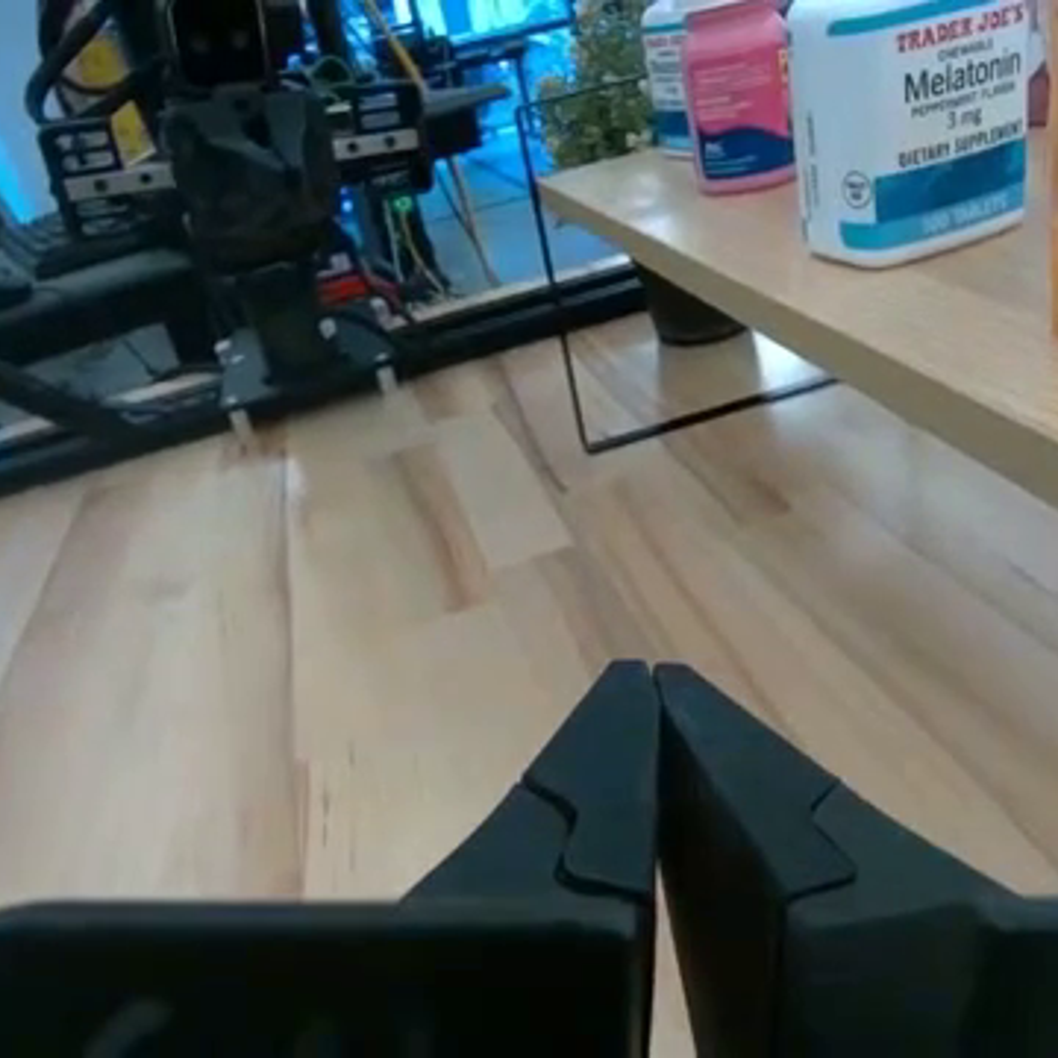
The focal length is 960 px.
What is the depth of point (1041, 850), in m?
0.25
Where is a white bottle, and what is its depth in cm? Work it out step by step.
Location: (906, 72)
Endpoints: (794, 133), (1024, 133)
Size in the image = 1024 - 794 = 230 px
True size: about 5.4 cm
Depth = focal length * true size / size in the image = 960 * 5.4 / 230 = 22.5 cm
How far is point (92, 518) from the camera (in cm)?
58.9
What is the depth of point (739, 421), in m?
0.52
